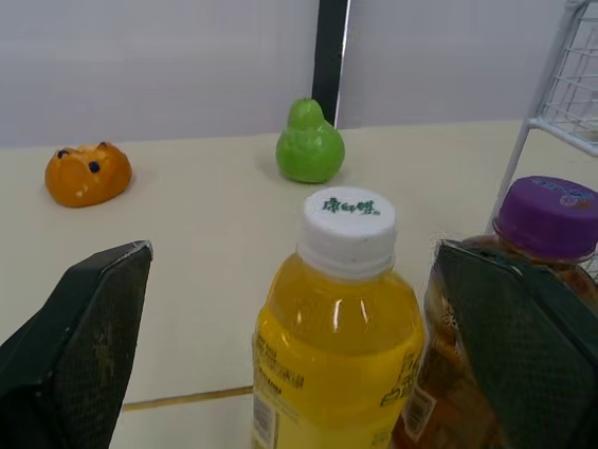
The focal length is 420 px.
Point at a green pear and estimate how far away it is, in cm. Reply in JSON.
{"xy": [309, 145], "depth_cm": 43.3}
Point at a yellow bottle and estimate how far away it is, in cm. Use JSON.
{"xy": [339, 342], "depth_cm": 12.3}
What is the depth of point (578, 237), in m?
0.132
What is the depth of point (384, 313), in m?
0.125
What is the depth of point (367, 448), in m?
0.141
